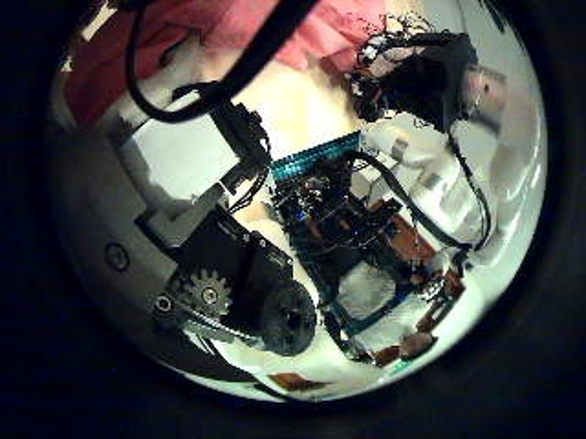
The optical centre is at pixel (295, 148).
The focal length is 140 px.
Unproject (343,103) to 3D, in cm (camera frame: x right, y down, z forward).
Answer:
(11.6, -10.8, 31.4)

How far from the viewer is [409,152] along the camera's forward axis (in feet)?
1.040

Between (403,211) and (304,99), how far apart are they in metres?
1.696

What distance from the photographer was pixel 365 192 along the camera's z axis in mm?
1182

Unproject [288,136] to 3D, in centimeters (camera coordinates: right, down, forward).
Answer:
(-1.4, -2.6, 29.6)

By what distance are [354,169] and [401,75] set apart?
0.468 meters

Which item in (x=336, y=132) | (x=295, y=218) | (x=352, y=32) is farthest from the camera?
(x=295, y=218)

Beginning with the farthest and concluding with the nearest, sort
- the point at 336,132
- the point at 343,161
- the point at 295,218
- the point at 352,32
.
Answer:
the point at 295,218 → the point at 343,161 → the point at 336,132 → the point at 352,32

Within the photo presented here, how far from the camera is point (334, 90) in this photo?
287 millimetres

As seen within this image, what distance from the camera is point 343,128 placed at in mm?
353

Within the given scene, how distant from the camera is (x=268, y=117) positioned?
0.847 ft

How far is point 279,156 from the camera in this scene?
31.0cm

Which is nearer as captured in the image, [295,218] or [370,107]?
[370,107]

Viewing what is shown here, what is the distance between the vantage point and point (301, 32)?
0.630 ft

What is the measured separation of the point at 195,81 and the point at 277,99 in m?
0.146

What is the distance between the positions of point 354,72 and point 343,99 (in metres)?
0.073

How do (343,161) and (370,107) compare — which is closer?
(370,107)

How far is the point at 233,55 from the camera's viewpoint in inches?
7.13

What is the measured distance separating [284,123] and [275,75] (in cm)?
9.4

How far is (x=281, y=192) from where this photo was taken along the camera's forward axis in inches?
17.45

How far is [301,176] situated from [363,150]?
0.850ft

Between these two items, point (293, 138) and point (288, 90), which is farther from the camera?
point (293, 138)

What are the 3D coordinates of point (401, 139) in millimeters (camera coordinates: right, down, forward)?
(315, -25, 345)
